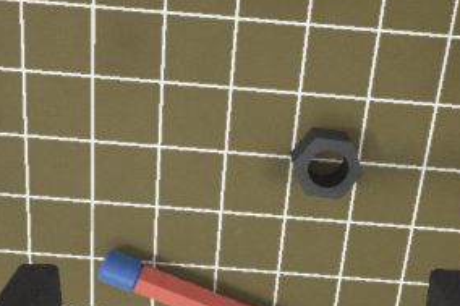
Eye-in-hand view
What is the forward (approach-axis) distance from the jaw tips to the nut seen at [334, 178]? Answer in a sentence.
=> The along-axis distance from the fingertips to the nut seen at [334, 178] works out to 6.1 cm.
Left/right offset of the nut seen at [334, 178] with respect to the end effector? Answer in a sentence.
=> The lateral move that lines the hand up with the nut seen at [334, 178] is 2.9 cm right.
